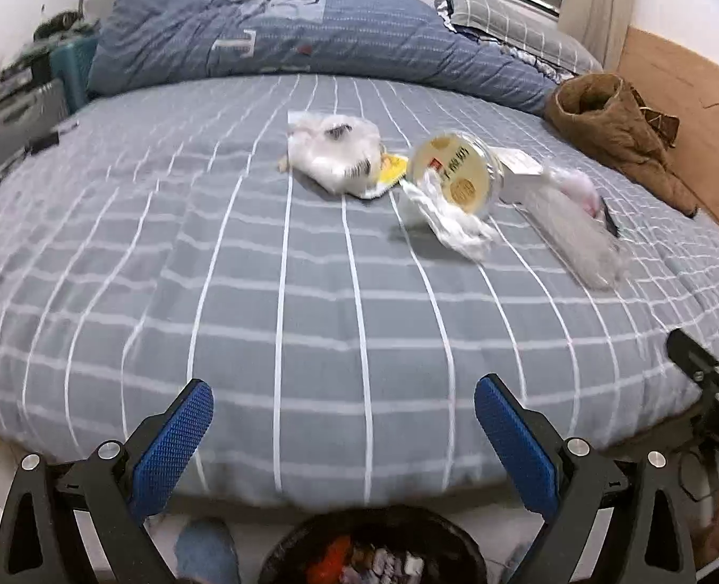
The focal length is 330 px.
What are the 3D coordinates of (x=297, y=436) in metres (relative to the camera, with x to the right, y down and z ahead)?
(-0.031, 0.075, 0.155)

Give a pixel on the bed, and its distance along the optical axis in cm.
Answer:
(292, 285), 20.5 cm

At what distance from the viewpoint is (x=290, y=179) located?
298 mm

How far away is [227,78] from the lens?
72.5cm

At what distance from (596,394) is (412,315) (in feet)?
0.50

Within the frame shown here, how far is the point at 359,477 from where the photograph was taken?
157 mm

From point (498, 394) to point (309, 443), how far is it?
104mm

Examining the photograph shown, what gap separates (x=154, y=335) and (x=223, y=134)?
33.8 centimetres

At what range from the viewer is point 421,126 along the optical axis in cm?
49.9

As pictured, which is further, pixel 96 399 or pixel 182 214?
pixel 182 214

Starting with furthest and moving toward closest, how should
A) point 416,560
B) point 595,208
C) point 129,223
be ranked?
point 416,560 > point 595,208 > point 129,223

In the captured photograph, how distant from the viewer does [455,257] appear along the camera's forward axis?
9.74 inches

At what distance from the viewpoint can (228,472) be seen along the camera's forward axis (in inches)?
5.93

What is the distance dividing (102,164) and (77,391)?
33.7cm

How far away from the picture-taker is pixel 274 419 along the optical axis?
0.510 ft

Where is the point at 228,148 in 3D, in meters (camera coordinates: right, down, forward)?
(-0.157, -0.175, 0.346)

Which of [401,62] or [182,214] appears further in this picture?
[401,62]

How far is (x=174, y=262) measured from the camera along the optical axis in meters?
0.20
